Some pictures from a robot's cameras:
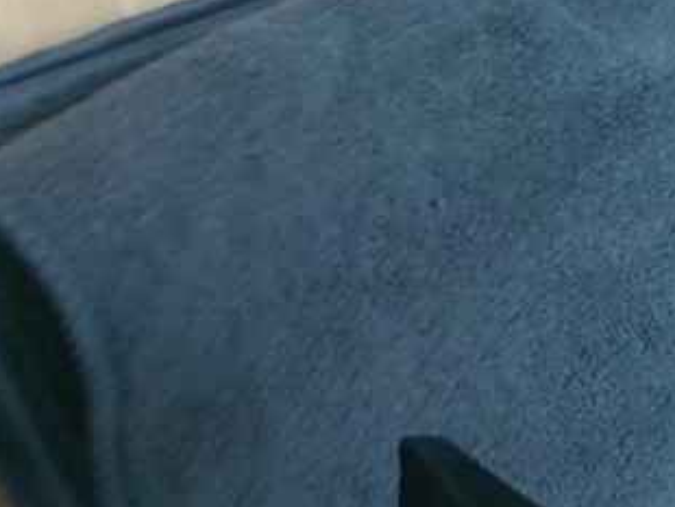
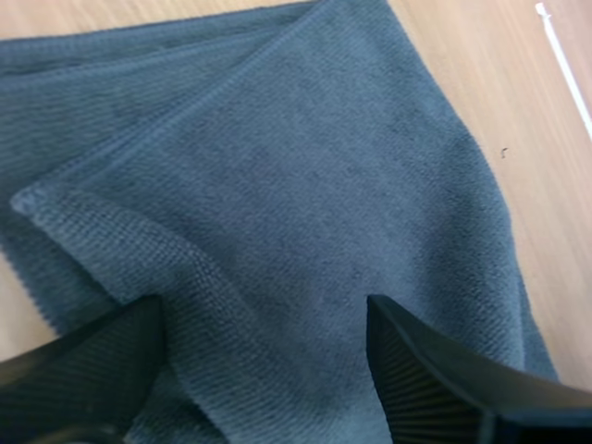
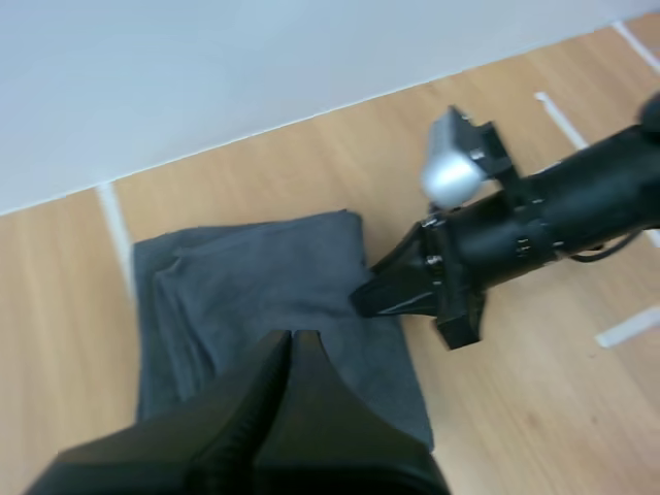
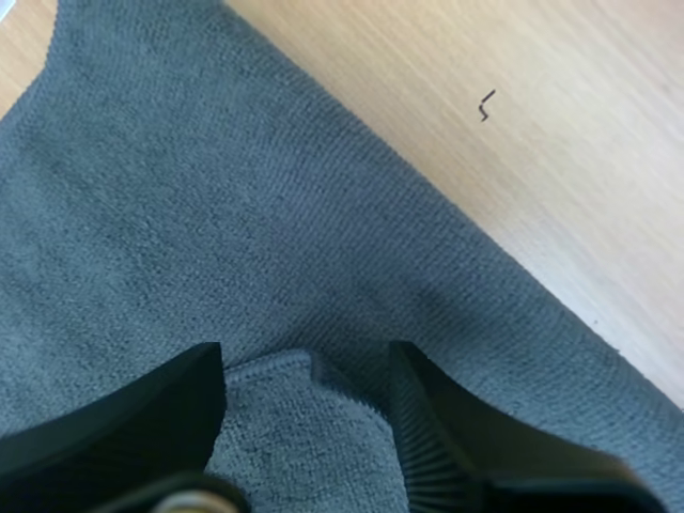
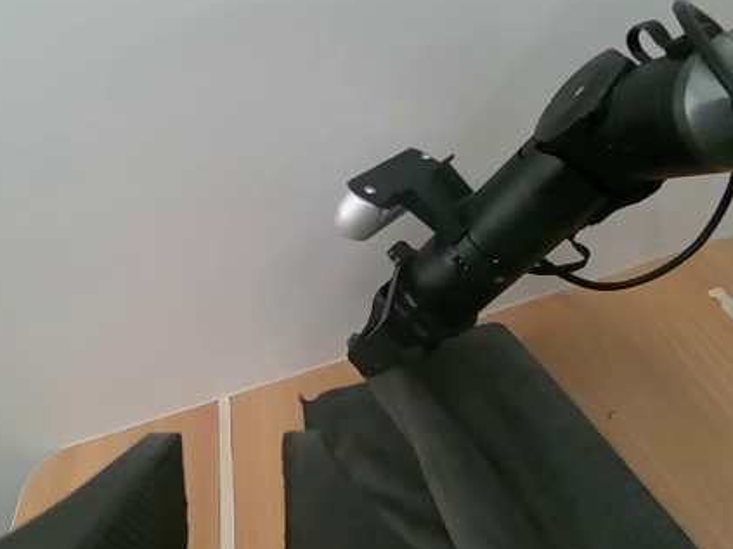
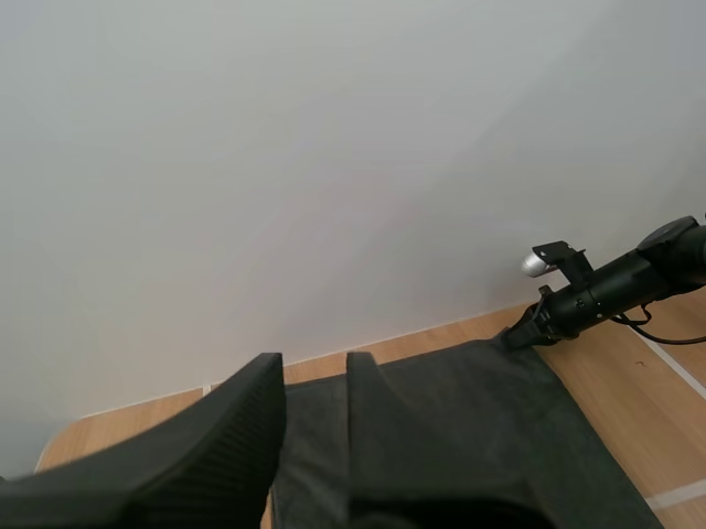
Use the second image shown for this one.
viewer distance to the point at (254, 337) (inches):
5
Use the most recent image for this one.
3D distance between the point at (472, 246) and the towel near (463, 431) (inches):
9
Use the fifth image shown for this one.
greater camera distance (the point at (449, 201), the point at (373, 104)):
point at (373, 104)
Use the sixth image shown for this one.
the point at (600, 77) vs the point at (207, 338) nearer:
point at (600, 77)
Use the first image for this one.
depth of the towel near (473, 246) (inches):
7
